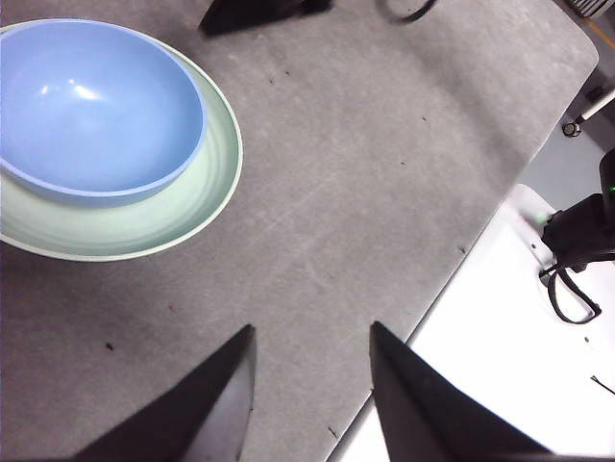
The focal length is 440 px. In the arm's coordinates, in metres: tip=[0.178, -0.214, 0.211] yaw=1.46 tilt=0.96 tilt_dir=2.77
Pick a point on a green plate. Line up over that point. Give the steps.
Green plate: at (36, 225)
Where the gripper would land: (211, 429)
Gap right in the picture ~ -0.121 m
Gap up in the picture ~ 0.100 m
Picture right, in the arm's axes = (cos(yaw), sin(yaw)) = (cos(1.46), sin(1.46)) = (0.111, 0.994)
Picture up, in the arm's axes = (-sin(yaw), cos(yaw)) = (-0.994, 0.111)
Move = gap right * picture right + gap up * picture up = -0.121 * (0.111, 0.994) + 0.100 * (-0.994, 0.111) = (-0.113, -0.109) m
Goal = tip + move = (0.178, -0.214) + (-0.113, -0.109) = (0.065, -0.323) m
Distance to move = sqrt((-0.113)**2 + (-0.109)**2) = 0.157 m
Lined up already (within 0.02 m)? 0.157 >= 0.02, so no
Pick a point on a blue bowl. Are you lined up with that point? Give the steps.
Blue bowl: at (103, 115)
Where the gripper would land: (211, 429)
Gap right in the picture ~ -0.108 m
Gap up in the picture ~ 0.202 m
Picture right, in the arm's axes = (cos(yaw), sin(yaw)) = (cos(1.46), sin(1.46)) = (0.111, 0.994)
Picture up, in the arm's axes = (-sin(yaw), cos(yaw)) = (-0.994, 0.111)
Move = gap right * picture right + gap up * picture up = -0.108 * (0.111, 0.994) + 0.202 * (-0.994, 0.111) = (-0.213, -0.085) m
Goal = tip + move = (0.178, -0.214) + (-0.213, -0.085) = (-0.035, -0.299) m
Distance to move = sqrt((-0.213)**2 + (-0.085)**2) = 0.229 m
Lined up (within 0.02 m)? 0.229 >= 0.02, so no
